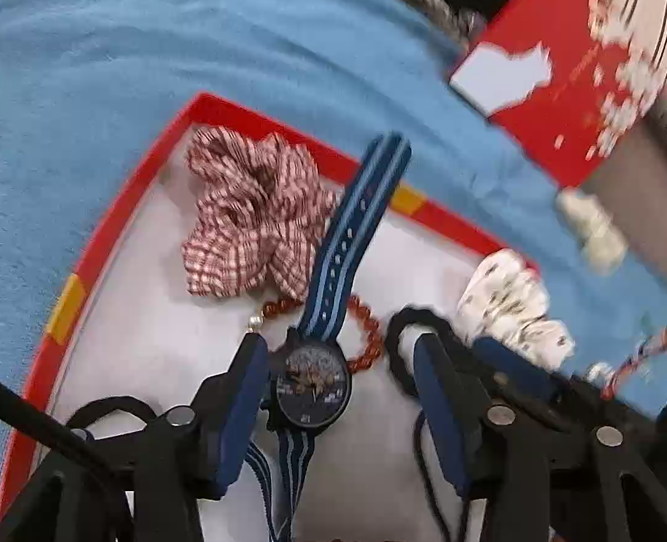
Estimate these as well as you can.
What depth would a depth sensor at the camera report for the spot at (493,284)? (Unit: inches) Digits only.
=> 8.3
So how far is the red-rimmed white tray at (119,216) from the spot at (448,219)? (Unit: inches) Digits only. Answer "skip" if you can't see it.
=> 7.4
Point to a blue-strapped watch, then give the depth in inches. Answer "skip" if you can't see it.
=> (312,381), 5.8 in
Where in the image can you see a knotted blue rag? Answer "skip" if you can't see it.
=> skip
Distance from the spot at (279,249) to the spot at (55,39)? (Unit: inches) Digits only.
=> 8.7
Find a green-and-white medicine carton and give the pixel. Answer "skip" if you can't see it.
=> skip
